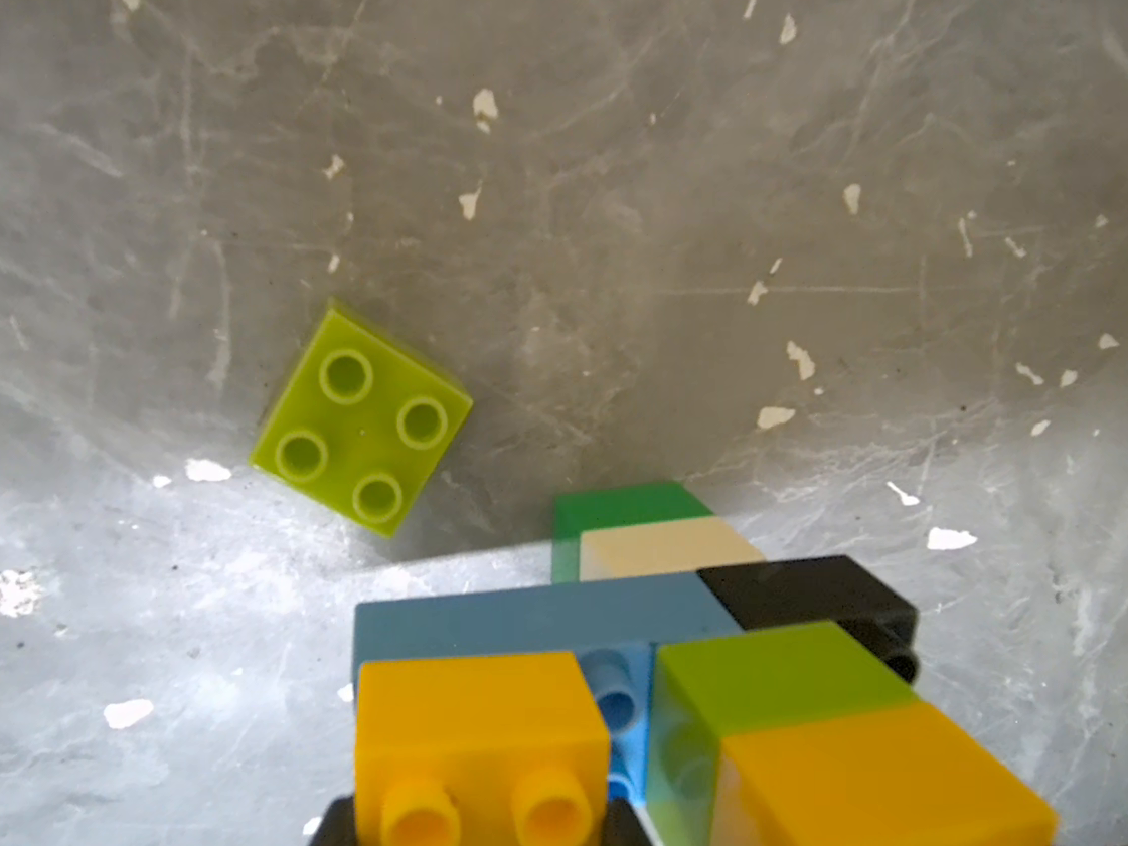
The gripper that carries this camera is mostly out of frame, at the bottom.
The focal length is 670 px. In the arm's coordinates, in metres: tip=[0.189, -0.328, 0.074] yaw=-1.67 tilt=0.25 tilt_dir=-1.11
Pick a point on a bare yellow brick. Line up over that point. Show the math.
Bare yellow brick: pixel (476, 728)
Going straight down, the gripper lands at: (465, 843)
Gap right in the image ≈ 0.001 m
Gap up in the image ≈ 0.020 m
Image right, in the arm's axes = (cos(yaw), sin(yaw)) = (cos(-1.67), sin(-1.67)) = (-0.099, -0.995)
Image up, in the arm's axes = (-sin(yaw), cos(yaw)) = (0.995, -0.099)
Move = gap right * image right + gap up * image up = 0.001 * (-0.099, -0.995) + 0.020 * (0.995, -0.099) = (0.020, -0.003) m
New position = tip + move = (0.189, -0.328) + (0.020, -0.003) = (0.209, -0.331) m
Distance to move = sqrt(0.020^2 + (-0.003)^2) = 0.02022 m
Lined up to begin with (within 0.02 m)? 0.02022 >= 0.02, so no
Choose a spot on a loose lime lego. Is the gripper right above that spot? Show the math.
Loose lime lego: pixel (362, 420)
Going straight down, the gripper lands at: (465, 843)
Gap right in the image ≈ -0.008 m
Gap up in the image ≈ 0.044 m
Image right, in the arm's axes = (cos(yaw), sin(yaw)) = (cos(-1.67), sin(-1.67)) = (-0.099, -0.995)
Image up, in the arm's axes = (-sin(yaw), cos(yaw)) = (0.995, -0.099)
Move = gap right * image right + gap up * image up = -0.008 * (-0.099, -0.995) + 0.044 * (0.995, -0.099) = (0.045, 0.004) m
New position = tip + move = (0.189, -0.328) + (0.045, 0.004) = (0.234, -0.324) m
Distance to move = sqrt(0.045^2 + 0.004^2) = 0.045 m
Lined up (within 0.02 m)? 0.045 >= 0.02, so no
